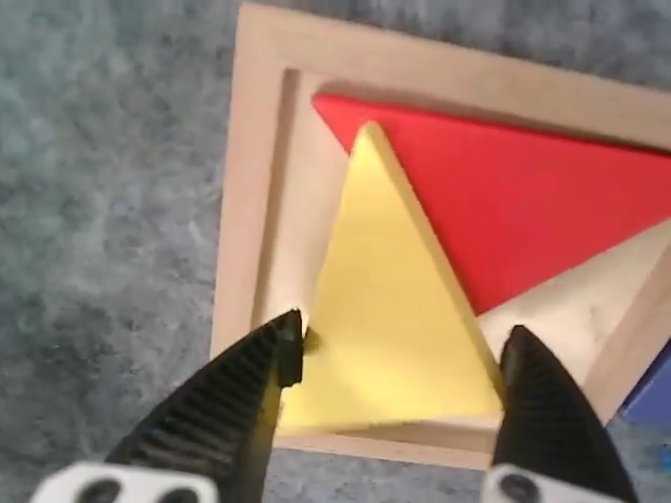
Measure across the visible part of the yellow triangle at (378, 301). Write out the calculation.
Physical span: about 7.0 cm
Edge pixels: (361, 129), (391, 421)
Apparent span = sqrt((391 - 361)^2 + (421 - 129)^2) = 294 px
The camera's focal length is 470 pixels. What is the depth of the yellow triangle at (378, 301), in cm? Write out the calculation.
Depth = focal length * physical span / apparent span = 470 * 7.0 / 294 = 11.2 cm
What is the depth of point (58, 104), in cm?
10.8
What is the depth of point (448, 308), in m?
0.10
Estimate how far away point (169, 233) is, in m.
0.12
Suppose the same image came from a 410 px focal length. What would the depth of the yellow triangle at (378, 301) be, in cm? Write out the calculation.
Depth = focal length * physical span / apparent span = 410 * 7.0 / 294 = 9.8 cm
